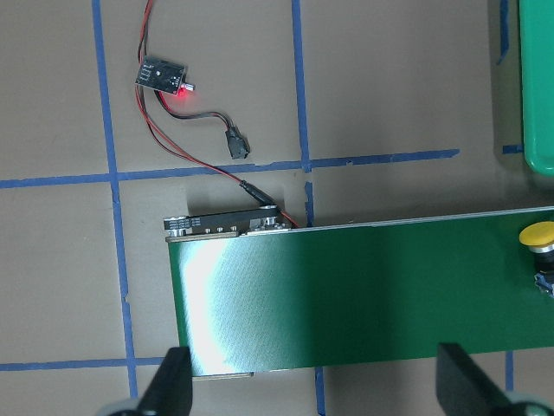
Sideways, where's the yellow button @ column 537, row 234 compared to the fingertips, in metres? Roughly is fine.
0.25 metres to the right.
